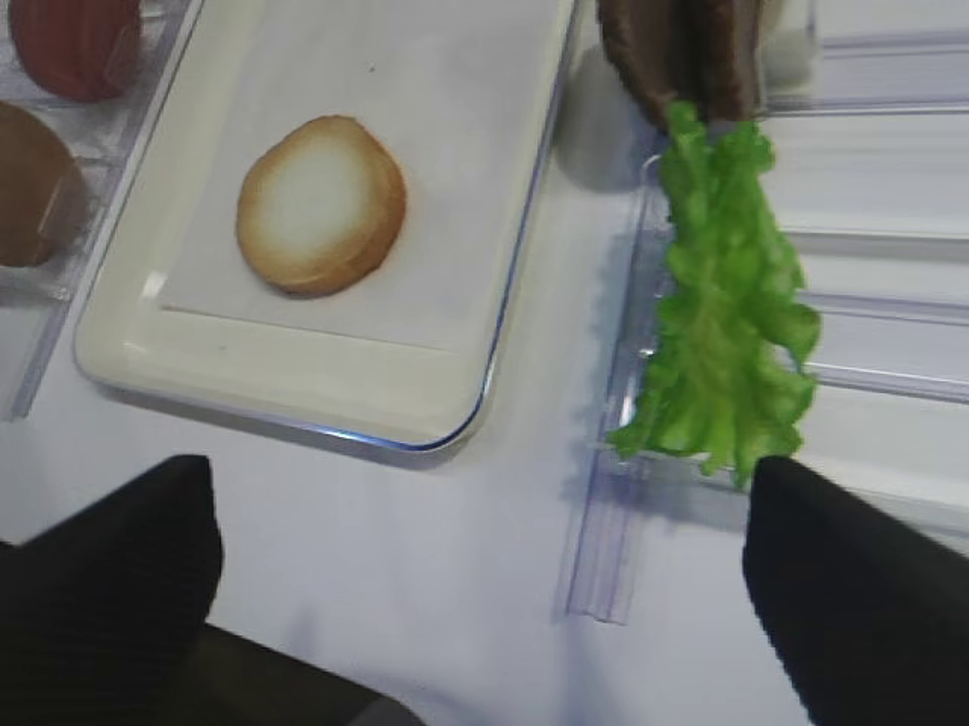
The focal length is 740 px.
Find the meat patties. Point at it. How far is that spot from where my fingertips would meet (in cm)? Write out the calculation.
Where the fingertips would meet: pixel (486, 491), depth ≈ 12.2 cm
Meat patties: pixel (28, 189), depth ≈ 43.7 cm
Ahead = object depth - fingertip depth = 43.7 - 12.2 = 31.5 cm
Right of the fingertips ≈ -26.9 cm
Down from the fingertips ≈ -11.3 cm
Distance = √(ahead² + right² + down²) = √(31.5² + (-26.9)² + (-11.3)²) = 42.9 cm
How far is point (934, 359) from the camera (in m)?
0.258
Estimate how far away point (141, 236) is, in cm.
42.9
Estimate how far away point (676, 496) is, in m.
0.278
